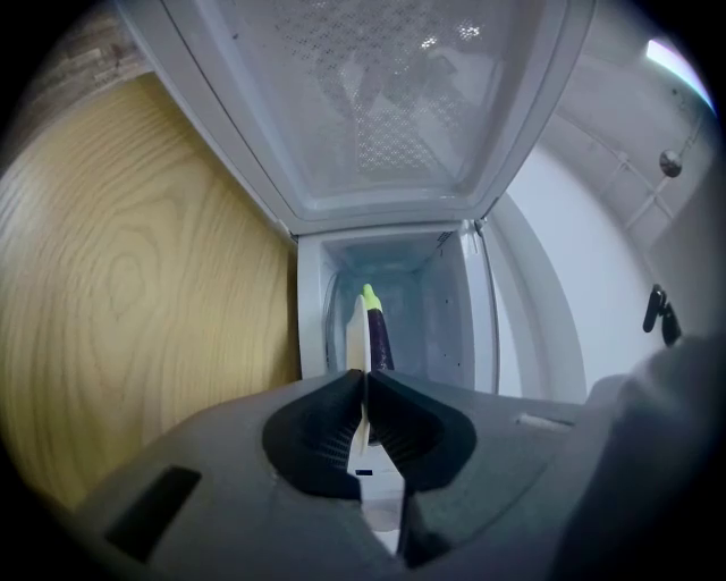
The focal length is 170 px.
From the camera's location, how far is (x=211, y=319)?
10.0 cm

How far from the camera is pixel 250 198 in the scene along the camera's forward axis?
0.140 meters

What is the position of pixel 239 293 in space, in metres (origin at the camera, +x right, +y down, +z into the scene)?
(-0.107, 0.004, 0.129)

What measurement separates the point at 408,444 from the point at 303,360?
0.491ft

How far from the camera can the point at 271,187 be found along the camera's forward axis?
130mm

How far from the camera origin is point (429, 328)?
38.3cm

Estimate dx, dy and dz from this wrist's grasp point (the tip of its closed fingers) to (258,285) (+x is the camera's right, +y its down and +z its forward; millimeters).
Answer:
(-111, -56, 43)

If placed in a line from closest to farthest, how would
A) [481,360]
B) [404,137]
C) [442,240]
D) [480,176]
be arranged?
[404,137]
[480,176]
[481,360]
[442,240]

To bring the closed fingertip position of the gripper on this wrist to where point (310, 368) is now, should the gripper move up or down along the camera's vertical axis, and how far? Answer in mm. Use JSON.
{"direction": "down", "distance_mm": 39}

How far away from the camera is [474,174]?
0.389 feet

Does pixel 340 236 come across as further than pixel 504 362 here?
No

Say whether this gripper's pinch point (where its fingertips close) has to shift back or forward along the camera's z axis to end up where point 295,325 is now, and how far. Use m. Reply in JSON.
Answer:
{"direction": "forward", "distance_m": 0.098}

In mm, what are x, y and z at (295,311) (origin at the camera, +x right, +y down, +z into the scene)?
(-88, 30, 213)

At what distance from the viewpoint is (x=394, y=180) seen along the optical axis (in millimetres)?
136

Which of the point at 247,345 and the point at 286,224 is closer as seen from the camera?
the point at 247,345

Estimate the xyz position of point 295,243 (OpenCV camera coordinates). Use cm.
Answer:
(-9.6, -6.3, 22.8)

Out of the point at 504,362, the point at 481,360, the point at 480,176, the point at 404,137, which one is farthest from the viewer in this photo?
the point at 504,362

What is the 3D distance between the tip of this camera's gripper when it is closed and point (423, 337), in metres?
0.348

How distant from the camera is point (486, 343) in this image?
17.0cm

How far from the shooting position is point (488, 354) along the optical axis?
0.167 meters

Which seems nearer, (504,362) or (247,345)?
(247,345)

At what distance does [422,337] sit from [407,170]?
0.389 metres

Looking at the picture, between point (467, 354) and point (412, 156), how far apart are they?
21.8 cm

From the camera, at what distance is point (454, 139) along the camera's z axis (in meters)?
0.092

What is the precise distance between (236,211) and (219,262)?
51 mm

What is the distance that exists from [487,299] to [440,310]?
0.466 feet

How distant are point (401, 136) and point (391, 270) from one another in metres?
0.341
